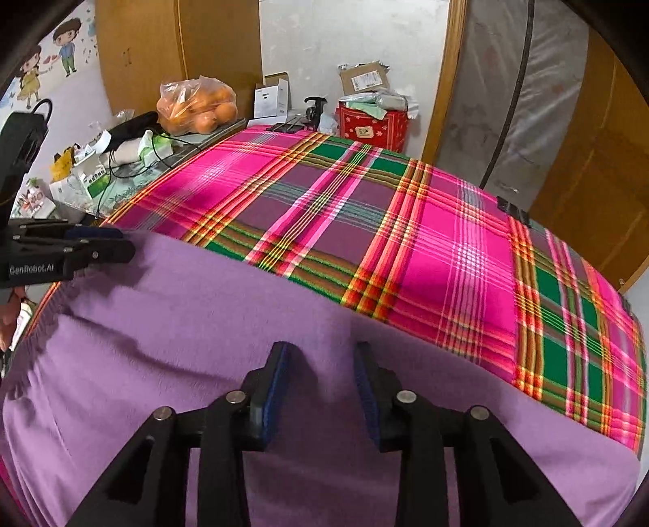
Question: the depth at point column 322, row 246 in metres?
Answer: 0.177 meters

Question: how far away is point column 221, row 193 from the camera in this shot
Measure in metres.
Answer: 0.218 meters

Question: What's the distance to point column 324, row 106 from the camera position in metres?
Answer: 1.089 meters

Question: Not the pixel distance, the real one: how far is point column 378, row 202 from point column 160, row 260 in metres?
Answer: 0.187 meters

Question: How much more distant than point column 117, row 307 is point column 160, row 260 in metres?
Answer: 0.025 meters

